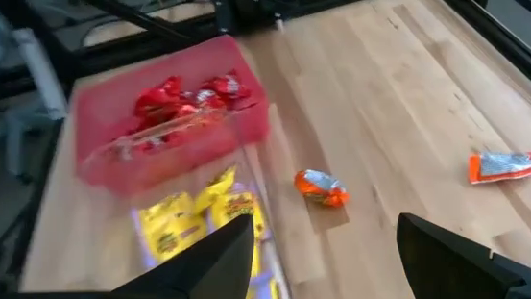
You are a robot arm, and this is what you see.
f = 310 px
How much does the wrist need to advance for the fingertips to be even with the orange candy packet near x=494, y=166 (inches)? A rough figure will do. 9 in in the pointing direction.
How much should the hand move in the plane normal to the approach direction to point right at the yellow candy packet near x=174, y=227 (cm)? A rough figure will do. Go 16 cm left and 14 cm down.
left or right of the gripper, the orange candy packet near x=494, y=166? For the orange candy packet near x=494, y=166, it's right.
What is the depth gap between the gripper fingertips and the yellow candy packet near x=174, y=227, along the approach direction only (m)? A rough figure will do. 0.23 m from the fingertips.
